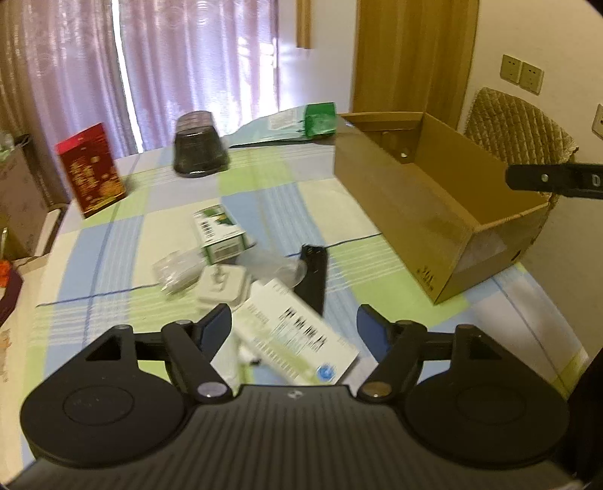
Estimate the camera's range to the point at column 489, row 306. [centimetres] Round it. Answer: It's roughly 32 cm from the lens.
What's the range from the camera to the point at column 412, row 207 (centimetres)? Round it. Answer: I'd say 33 cm.
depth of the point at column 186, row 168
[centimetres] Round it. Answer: Its depth is about 53 cm.
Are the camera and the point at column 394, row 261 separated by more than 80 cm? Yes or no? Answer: no
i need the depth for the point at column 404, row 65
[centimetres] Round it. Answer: 68 cm from the camera.
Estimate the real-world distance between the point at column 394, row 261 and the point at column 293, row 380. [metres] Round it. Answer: Approximately 0.23 m.
